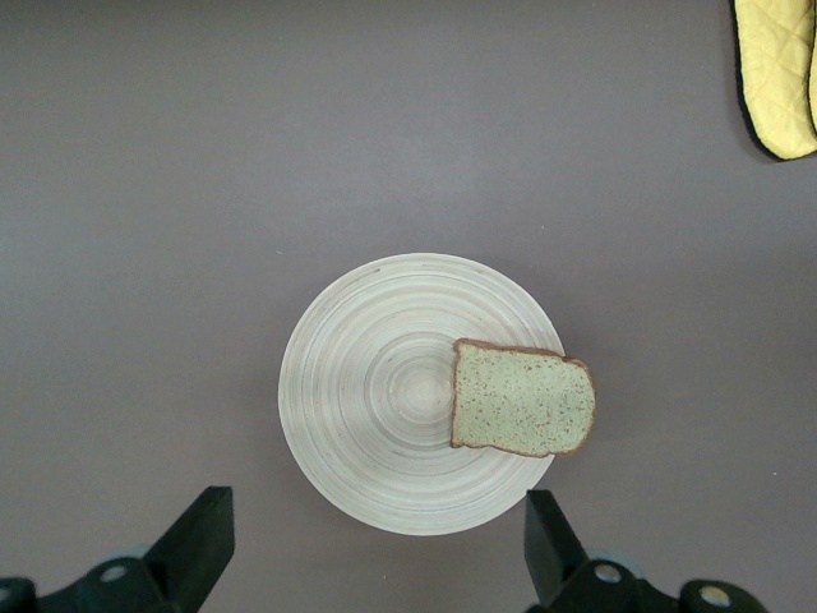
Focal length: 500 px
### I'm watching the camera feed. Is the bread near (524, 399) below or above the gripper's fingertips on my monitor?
In the picture, the bread near (524, 399) is above the gripper's fingertips.

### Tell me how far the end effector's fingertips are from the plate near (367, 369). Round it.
Around 0.37 metres, I'd say.

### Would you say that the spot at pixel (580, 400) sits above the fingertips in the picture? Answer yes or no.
Yes.

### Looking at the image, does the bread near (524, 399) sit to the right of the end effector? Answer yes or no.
Yes.

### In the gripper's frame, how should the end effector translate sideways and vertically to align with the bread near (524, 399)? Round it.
Move 0.12 metres to the right and 0.05 metres down.

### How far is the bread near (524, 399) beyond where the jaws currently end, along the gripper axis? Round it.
The bread near (524, 399) is 0.33 metres ahead.

